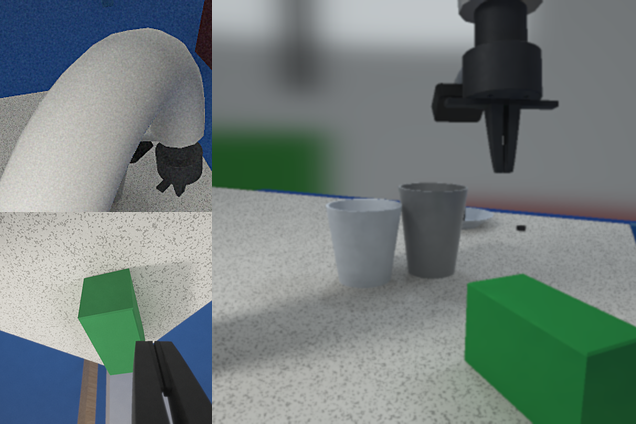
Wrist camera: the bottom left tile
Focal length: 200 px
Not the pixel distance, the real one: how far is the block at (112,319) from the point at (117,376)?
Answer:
4.8 feet
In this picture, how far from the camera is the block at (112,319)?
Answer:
0.6 feet
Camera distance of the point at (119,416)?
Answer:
4.5 feet
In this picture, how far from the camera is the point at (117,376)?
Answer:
5.2 feet
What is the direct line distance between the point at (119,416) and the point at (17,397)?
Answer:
4.8 feet
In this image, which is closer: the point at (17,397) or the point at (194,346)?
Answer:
the point at (194,346)
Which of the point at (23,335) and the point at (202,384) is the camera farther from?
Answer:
the point at (202,384)
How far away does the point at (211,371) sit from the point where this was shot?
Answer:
6.1 feet
